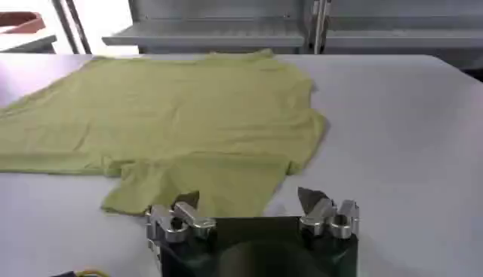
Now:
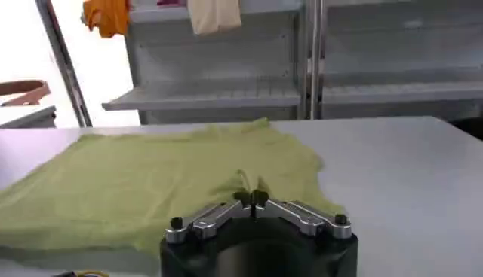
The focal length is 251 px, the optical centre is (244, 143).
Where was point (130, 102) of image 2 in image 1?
[131, 37]
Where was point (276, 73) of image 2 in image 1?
[281, 14]
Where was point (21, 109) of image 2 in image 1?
[23, 36]
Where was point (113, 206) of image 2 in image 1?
[129, 113]
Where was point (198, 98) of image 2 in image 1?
[200, 35]
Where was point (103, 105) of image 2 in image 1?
[103, 38]
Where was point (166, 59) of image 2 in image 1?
out of view
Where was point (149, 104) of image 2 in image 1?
[150, 39]
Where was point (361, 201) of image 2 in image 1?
[351, 115]
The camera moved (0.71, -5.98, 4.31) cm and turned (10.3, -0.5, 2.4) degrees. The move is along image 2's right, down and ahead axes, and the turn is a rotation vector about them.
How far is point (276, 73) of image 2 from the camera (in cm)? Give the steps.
In image 1: (281, 14)
Lens distortion: small
Without the rotation = (281, 14) rotated by (-10.3, 0.5, -2.4) degrees = (276, 65)
Parallax in y = 65 − 73 = -8 px, too small to triangulate
Depth ≈ 138.4 cm
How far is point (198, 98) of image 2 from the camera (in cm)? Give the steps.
In image 1: (200, 35)
Lens distortion: small
Without the rotation = (200, 35) rotated by (-10.3, 0.5, -2.4) degrees = (201, 87)
Parallax in y = 87 − 98 = -11 px
Pixels from centre = 87 − 143 = -56 px
Depth = (focal length × move down − pixels from centre × move ahead) / parallax = (251 × (-5.98) − (-56) × 4.31) / (-11) = (-1500.98 − (-241.36)) / (-11) = -1259.62 / (-11) = 114.5 cm
